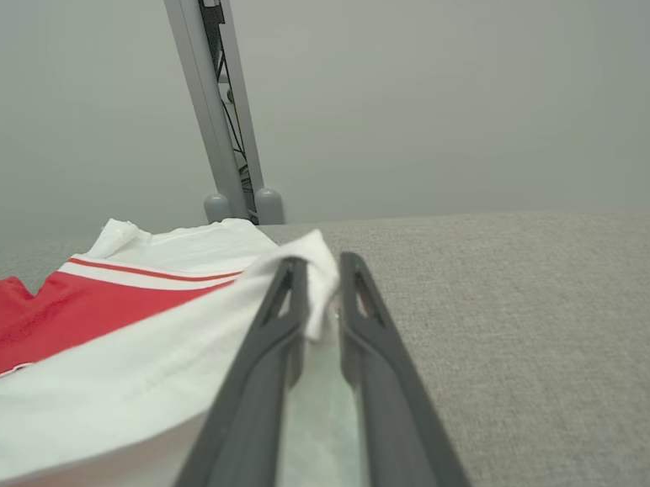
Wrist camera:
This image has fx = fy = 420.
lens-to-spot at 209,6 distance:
48.2 centimeters
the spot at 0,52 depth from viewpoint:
50.4 centimeters
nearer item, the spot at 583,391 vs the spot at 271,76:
the spot at 583,391
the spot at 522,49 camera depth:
49.3 centimeters
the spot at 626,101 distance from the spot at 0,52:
79.5 centimeters
